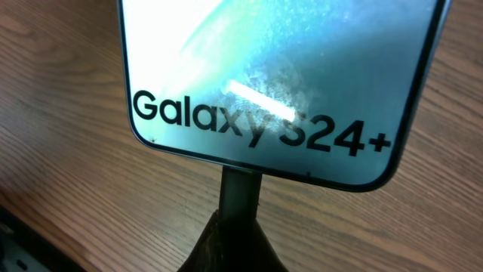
Which way and how far, on each of its three axes, should the hand travel to reach the phone @ column 275, row 83?
A) 0 inches to the right, 2 inches down and 0 inches back
B) 0 inches to the right, 2 inches up and 0 inches back
B
